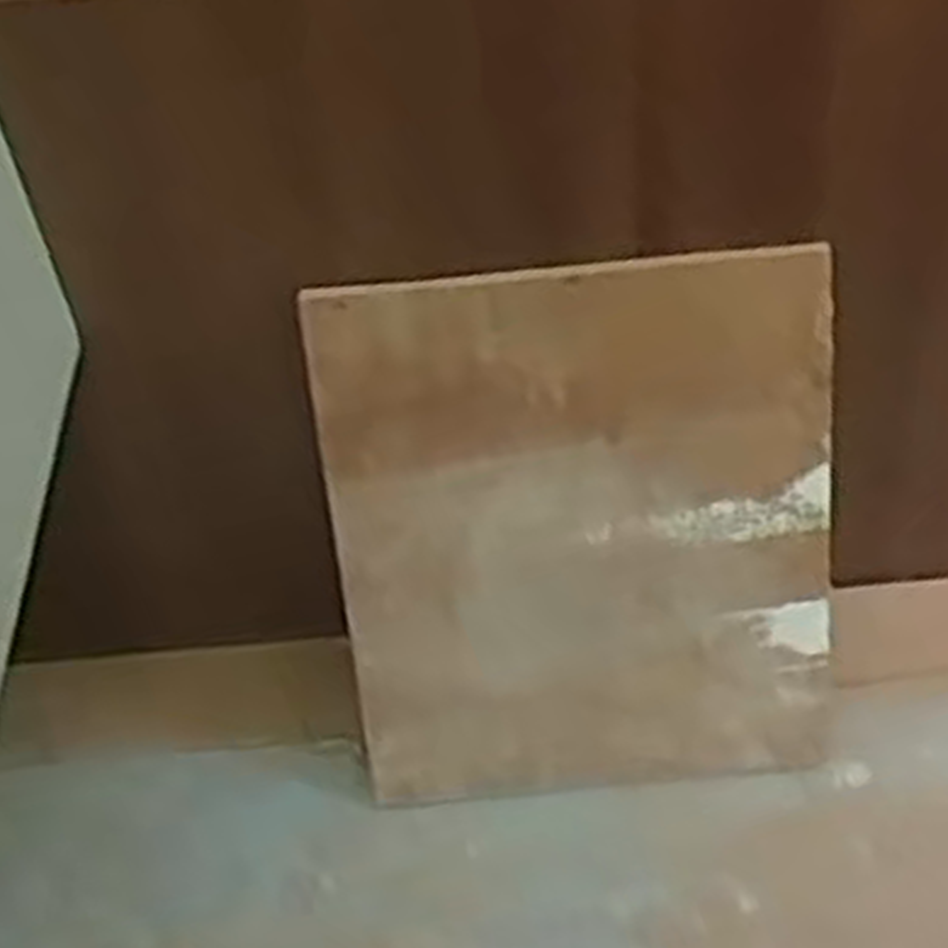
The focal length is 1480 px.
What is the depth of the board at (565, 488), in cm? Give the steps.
Edge pixels: (576, 264), (572, 786)
Physical size ≈ 31.2 cm
Size in the image = √((576 - 572)² + (786 - 264)²) = 522 px
Depth = focal length · physical size / size in the image = 1480 · 31.2 / 522 = 88.5 cm
